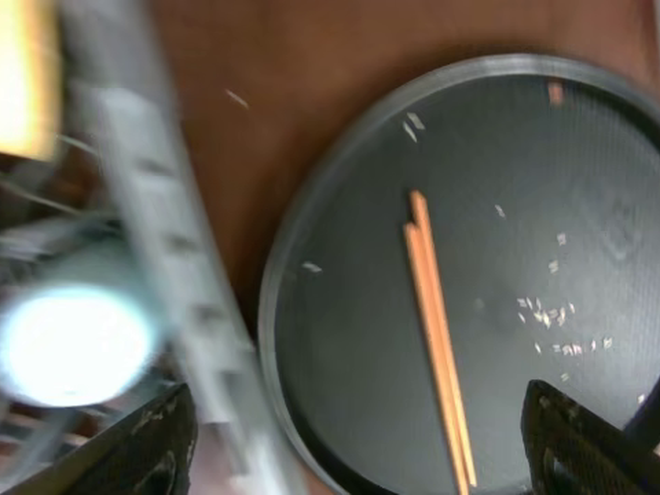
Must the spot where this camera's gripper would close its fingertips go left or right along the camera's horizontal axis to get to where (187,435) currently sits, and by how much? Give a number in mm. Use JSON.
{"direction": "left", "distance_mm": 35}

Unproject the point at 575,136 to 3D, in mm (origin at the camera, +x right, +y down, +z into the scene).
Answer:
(178, -80, 311)

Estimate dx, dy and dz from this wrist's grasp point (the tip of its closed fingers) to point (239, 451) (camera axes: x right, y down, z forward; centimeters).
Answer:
(-5.0, 6.6, 12.7)

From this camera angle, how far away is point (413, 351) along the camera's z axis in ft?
1.07

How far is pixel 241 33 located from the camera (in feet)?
0.92

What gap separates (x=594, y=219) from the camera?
1.065 ft

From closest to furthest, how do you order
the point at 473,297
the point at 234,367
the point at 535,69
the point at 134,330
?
the point at 134,330
the point at 234,367
the point at 535,69
the point at 473,297

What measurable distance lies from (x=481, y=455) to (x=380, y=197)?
8.79 inches

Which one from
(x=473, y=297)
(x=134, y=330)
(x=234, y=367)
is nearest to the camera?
(x=134, y=330)

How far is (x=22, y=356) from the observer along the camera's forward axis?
0.629 ft

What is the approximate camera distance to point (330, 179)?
0.29m

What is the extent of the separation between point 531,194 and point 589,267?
7.8cm

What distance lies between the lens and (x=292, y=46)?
28.5cm

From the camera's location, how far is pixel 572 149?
312mm

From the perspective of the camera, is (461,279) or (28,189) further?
(461,279)

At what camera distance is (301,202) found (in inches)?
11.17

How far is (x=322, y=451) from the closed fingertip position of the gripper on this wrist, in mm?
258

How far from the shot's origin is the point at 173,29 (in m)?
0.28

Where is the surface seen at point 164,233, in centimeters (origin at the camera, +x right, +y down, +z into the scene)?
(-8.2, -0.7, 23.0)

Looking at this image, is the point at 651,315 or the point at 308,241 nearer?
the point at 308,241

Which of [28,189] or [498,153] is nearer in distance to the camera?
[28,189]

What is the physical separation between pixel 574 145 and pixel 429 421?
233 millimetres

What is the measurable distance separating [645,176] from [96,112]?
36.2 cm

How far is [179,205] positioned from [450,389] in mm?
236

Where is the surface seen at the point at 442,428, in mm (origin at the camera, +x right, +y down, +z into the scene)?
(88, 141, 341)

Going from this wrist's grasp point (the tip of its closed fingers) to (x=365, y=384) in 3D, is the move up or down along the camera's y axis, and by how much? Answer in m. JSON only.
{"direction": "down", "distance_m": 0.067}

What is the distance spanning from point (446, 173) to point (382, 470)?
231mm
